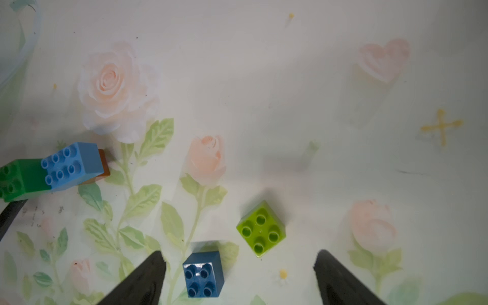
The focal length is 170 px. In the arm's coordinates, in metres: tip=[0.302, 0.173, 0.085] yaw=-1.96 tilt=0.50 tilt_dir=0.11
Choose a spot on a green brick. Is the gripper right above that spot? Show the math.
Green brick: pixel (260, 227)
Where the gripper would land: (257, 218)
Gap right in the picture ≈ 0.002 m
Gap up in the picture ≈ -0.007 m
Picture right, in the arm's axes = (cos(yaw), sin(yaw)) = (cos(-1.96), sin(-1.96)) = (-0.379, -0.925)
Picture up, in the arm's axes = (-sin(yaw), cos(yaw)) = (0.925, -0.379)
Move = gap right * picture right + gap up * picture up = 0.002 * (-0.379, -0.925) + (-0.007) * (0.925, -0.379) = (-0.007, 0.001) m
Target = tip + move = (0.302, 0.173) + (-0.007, 0.001) = (0.295, 0.174) m
Length of the move = sqrt((-0.007)^2 + 0.001^2) = 0.007 m
Lined up (within 0.02 m)? 0.007 < 0.02, so yes
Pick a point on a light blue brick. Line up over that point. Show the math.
Light blue brick: pixel (73, 165)
Where the gripper would land: (257, 218)
Gap right in the picture ≈ -0.180 m
Gap up in the picture ≈ 0.042 m
Picture right, in the arm's axes = (cos(yaw), sin(yaw)) = (cos(-1.96), sin(-1.96)) = (-0.379, -0.925)
Picture up, in the arm's axes = (-sin(yaw), cos(yaw)) = (0.925, -0.379)
Move = gap right * picture right + gap up * picture up = -0.180 * (-0.379, -0.925) + 0.042 * (0.925, -0.379) = (0.107, 0.151) m
Target = tip + move = (0.302, 0.173) + (0.107, 0.151) = (0.409, 0.324) m
Length of the move = sqrt(0.107^2 + 0.151^2) = 0.185 m
Lined up already (within 0.02 m)? 0.185 >= 0.02, so no
